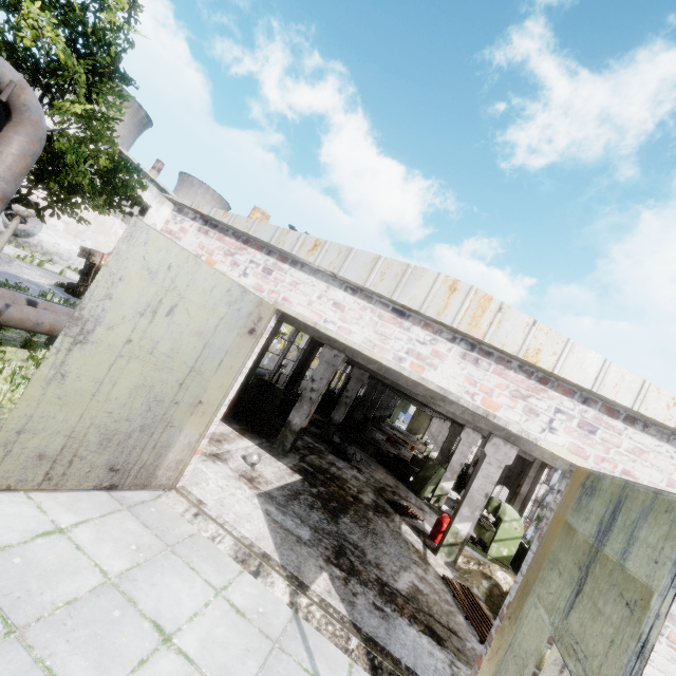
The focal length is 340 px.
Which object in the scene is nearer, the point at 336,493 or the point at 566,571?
the point at 566,571

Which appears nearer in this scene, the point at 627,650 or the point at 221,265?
the point at 627,650

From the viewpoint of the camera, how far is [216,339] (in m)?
5.77

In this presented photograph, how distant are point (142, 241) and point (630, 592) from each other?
6186 millimetres

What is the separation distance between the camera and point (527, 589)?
445 cm

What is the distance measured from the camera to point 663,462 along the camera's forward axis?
15.4 feet

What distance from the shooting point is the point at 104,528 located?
4715mm

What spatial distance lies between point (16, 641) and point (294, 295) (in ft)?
17.6

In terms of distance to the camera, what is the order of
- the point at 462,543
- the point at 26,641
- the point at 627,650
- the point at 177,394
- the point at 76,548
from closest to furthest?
the point at 627,650 → the point at 26,641 → the point at 76,548 → the point at 177,394 → the point at 462,543

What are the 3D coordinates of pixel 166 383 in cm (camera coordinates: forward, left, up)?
(539, 274, -73)

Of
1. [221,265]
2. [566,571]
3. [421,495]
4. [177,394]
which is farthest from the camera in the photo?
[421,495]

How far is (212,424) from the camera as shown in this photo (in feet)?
21.2

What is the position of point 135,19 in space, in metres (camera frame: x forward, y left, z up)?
(8.68, 5.19, 8.18)

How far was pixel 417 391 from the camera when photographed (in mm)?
11000

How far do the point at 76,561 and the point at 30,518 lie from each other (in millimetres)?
887

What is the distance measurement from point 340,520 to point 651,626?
23.9ft

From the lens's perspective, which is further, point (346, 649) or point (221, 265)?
point (221, 265)

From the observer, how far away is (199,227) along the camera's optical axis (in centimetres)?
737

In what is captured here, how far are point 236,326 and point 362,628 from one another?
17.5 ft

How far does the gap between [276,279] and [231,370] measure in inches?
76.8

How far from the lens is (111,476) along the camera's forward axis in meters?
5.27

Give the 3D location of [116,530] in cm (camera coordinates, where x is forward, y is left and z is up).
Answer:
(480, 314, -274)

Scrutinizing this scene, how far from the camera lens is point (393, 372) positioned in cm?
1123
